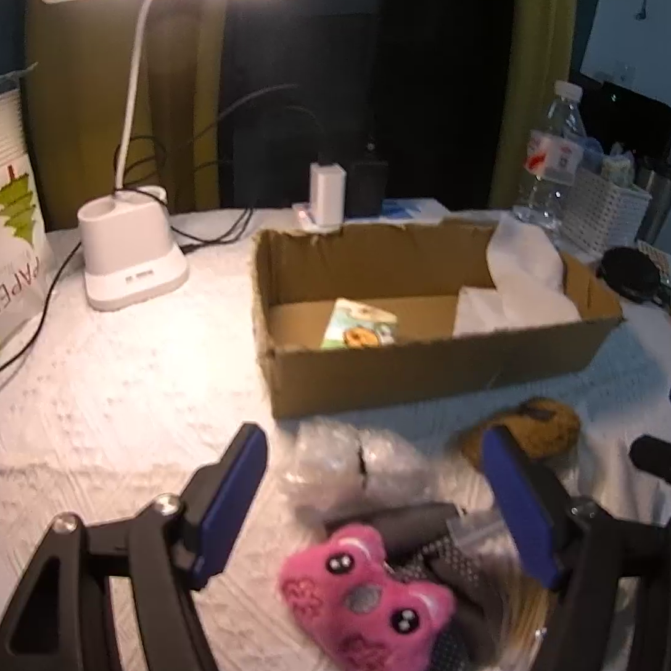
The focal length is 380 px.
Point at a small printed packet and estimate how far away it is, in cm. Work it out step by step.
Location: (358, 323)
Edge pixels: (327, 324), (397, 324)
Size in pixels = 397 − 327 = 70 px
Physical size ≈ 4.8 cm
Depth = focal length × physical size ÷ size in pixels = 380 × 4.8 ÷ 70 = 26.1 cm
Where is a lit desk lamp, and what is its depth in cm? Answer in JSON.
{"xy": [134, 246], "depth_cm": 29.5}
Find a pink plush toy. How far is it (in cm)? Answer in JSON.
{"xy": [367, 604], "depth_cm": 12.0}
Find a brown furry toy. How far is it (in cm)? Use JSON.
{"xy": [541, 425], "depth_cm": 19.3}
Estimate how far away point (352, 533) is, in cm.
15.2
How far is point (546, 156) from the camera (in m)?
0.358
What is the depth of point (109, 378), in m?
0.220
